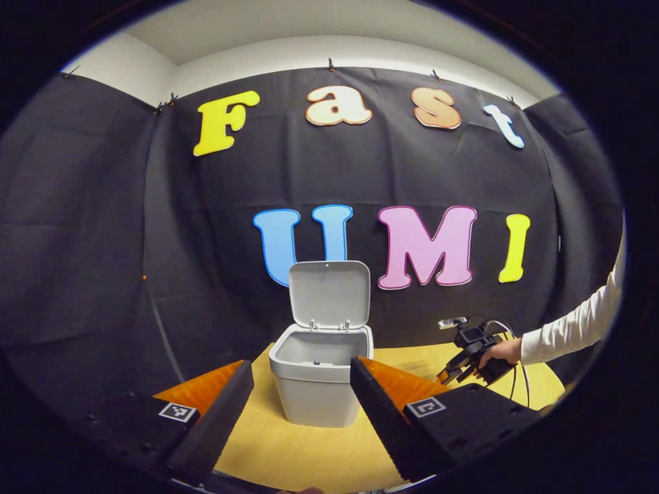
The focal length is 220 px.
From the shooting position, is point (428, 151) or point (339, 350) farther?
point (428, 151)

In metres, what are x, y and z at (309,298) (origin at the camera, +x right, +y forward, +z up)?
(-0.049, 0.535, -0.148)

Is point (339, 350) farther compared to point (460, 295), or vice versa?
point (460, 295)

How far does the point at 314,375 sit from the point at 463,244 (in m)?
0.667

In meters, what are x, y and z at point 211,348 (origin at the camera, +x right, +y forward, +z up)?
(-0.515, 0.779, -0.523)

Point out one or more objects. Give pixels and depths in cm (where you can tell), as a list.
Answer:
- grey bin (318, 384): 37.2 cm
- white sleeve (581, 325)

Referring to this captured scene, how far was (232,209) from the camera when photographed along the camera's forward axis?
2.335 feet

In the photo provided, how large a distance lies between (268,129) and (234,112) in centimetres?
19.2

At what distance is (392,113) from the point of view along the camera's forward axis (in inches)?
24.85

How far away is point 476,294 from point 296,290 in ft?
2.300

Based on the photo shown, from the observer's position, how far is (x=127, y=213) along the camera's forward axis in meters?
0.542

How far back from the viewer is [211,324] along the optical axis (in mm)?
791

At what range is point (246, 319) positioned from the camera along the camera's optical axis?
0.829m

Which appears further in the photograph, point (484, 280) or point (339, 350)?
point (484, 280)

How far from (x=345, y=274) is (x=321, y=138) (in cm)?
51.8

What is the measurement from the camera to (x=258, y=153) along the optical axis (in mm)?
680

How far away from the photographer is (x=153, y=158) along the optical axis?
2.038 feet

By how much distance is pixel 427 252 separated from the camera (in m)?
0.698
